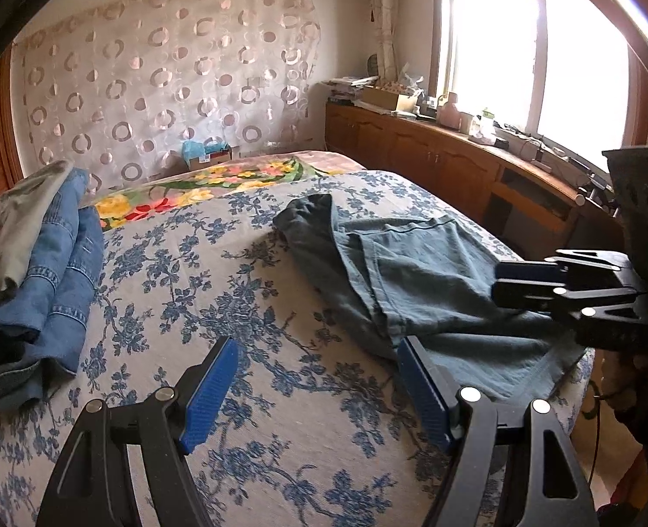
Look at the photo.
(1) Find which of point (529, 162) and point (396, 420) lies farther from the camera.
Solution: point (529, 162)
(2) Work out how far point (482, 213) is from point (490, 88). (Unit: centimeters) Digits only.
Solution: 94.9
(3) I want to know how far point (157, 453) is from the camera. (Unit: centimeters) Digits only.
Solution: 4.4
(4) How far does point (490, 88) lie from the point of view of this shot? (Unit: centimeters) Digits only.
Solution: 123.6
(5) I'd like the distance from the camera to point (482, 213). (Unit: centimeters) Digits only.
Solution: 120.2
